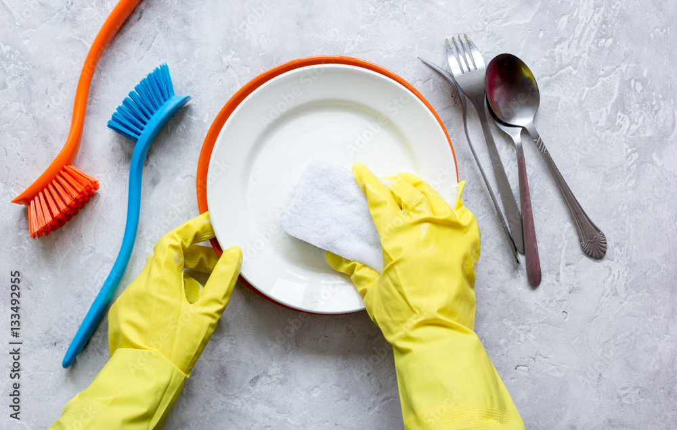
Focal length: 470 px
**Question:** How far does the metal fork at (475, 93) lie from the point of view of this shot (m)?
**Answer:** 0.424

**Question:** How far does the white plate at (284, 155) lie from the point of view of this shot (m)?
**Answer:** 0.403

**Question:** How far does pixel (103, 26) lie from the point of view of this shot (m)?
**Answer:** 0.414

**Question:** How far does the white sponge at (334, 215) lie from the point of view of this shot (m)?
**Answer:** 0.380

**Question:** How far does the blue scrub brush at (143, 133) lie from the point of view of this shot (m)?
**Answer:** 0.405

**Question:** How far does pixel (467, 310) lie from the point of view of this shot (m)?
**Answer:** 0.376

